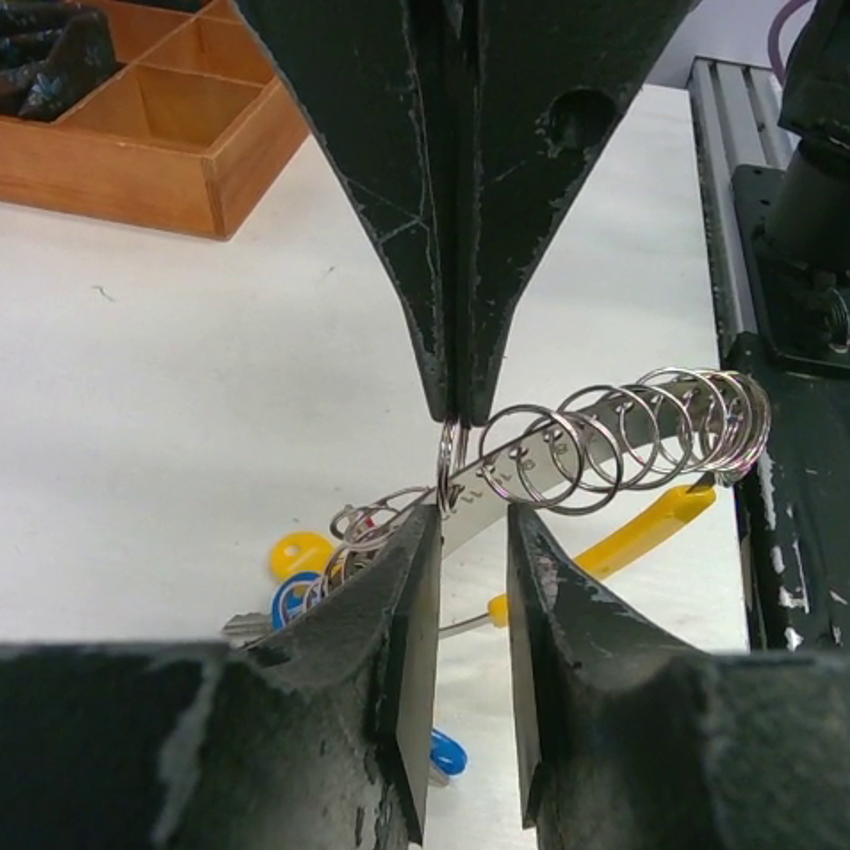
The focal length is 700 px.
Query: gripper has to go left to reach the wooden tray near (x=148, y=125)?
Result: yes
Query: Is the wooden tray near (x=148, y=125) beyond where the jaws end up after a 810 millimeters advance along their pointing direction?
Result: no
